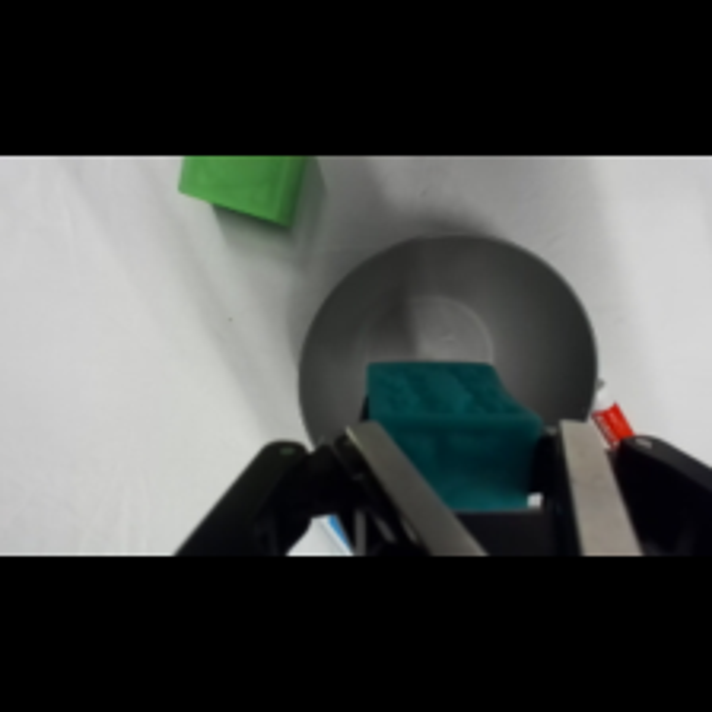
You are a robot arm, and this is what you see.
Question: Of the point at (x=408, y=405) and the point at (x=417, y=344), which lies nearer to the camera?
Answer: the point at (x=408, y=405)

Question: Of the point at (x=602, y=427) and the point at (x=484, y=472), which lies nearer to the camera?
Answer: the point at (x=484, y=472)

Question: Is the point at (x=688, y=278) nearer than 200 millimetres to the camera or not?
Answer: nope

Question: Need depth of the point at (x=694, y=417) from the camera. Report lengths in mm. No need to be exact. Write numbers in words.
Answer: two hundred ninety-one millimetres

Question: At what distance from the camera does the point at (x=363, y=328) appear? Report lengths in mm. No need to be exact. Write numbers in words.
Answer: two hundred seventy-one millimetres

